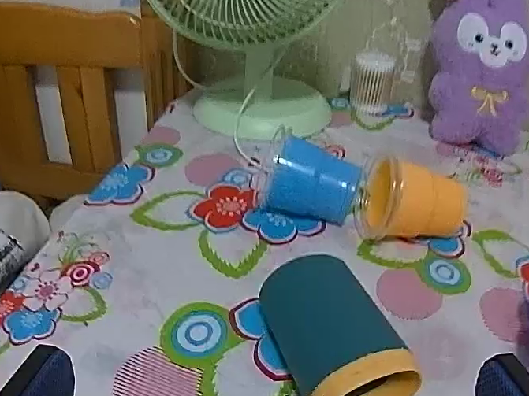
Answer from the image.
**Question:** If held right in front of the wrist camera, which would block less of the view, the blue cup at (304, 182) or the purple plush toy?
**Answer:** the blue cup

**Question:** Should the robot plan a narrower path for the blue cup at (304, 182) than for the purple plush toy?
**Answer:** yes

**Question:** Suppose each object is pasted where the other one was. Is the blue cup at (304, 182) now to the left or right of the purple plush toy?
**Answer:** right

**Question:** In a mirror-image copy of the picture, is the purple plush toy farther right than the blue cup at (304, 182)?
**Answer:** no

